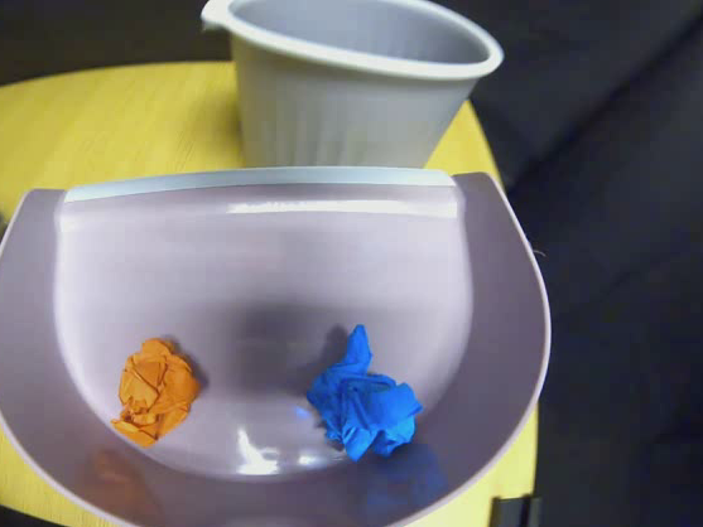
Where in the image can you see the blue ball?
(362, 410)

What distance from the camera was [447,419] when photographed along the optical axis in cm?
13.9

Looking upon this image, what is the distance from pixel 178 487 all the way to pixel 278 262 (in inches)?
4.22

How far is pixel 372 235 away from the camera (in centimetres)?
17.3

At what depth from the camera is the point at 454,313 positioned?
0.169 meters

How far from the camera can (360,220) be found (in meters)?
0.172

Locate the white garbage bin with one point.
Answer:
[348,67]

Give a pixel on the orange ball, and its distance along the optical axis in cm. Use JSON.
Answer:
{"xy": [157, 391], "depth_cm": 13.3}

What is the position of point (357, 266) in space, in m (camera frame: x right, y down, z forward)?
(0.003, 0.001, 0.169)

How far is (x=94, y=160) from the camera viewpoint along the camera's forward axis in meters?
0.378

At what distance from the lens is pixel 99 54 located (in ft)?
1.456

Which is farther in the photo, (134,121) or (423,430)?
(134,121)

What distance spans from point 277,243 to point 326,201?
0.096 ft

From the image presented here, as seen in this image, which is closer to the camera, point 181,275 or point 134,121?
point 181,275

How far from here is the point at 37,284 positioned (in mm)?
132

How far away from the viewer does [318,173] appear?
6.60 inches

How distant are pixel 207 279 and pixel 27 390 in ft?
0.292

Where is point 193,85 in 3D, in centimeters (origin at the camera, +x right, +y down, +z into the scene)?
(-19.4, -28.4, 46.9)

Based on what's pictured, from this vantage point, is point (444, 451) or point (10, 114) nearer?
point (444, 451)

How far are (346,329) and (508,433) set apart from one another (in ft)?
0.258
